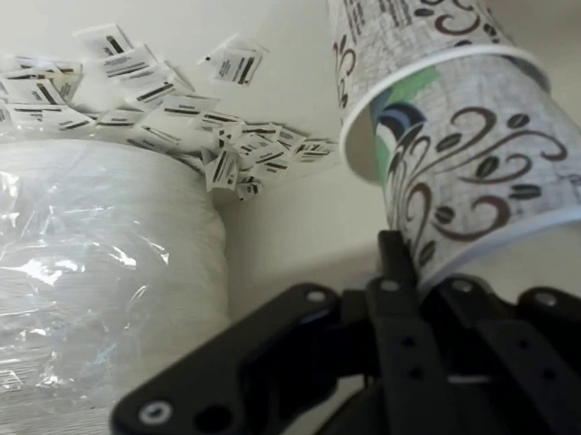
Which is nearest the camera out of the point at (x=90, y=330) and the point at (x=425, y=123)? the point at (x=425, y=123)
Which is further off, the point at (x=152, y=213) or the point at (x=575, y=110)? the point at (x=575, y=110)
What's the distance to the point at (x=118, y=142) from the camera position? approx. 377mm
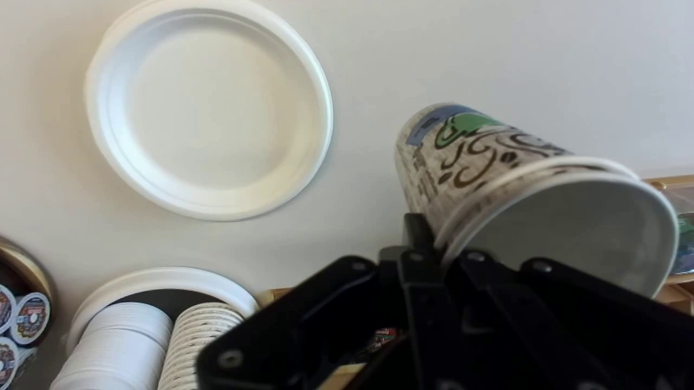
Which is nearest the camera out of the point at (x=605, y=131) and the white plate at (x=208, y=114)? the white plate at (x=208, y=114)
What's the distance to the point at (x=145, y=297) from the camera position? approx. 440mm
